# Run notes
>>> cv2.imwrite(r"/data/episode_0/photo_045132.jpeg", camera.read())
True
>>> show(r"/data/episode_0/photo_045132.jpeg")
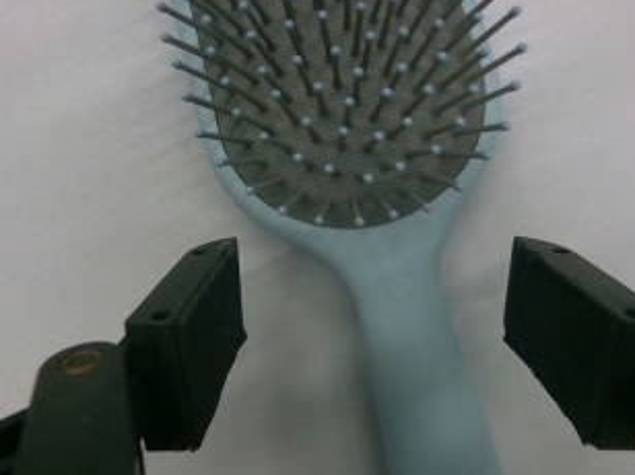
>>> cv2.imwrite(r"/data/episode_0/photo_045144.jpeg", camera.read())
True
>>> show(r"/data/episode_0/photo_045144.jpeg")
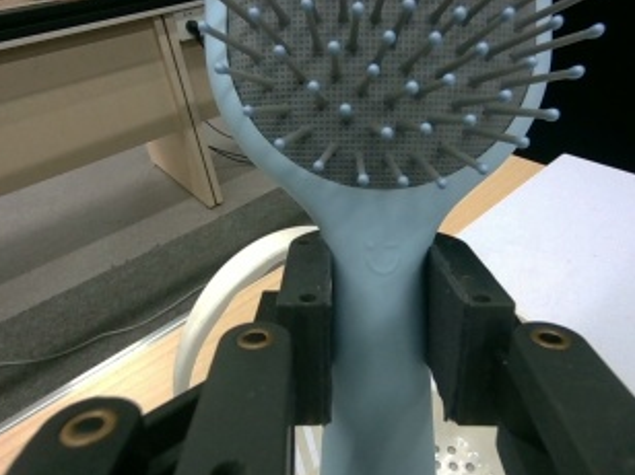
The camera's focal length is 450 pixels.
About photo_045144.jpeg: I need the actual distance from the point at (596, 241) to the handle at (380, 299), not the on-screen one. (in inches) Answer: 13.2
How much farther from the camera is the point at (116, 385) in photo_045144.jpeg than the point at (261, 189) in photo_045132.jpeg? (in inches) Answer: 9.3
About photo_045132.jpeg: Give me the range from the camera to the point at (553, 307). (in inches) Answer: 3.1
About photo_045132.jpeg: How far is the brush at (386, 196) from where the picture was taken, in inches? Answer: 3.5
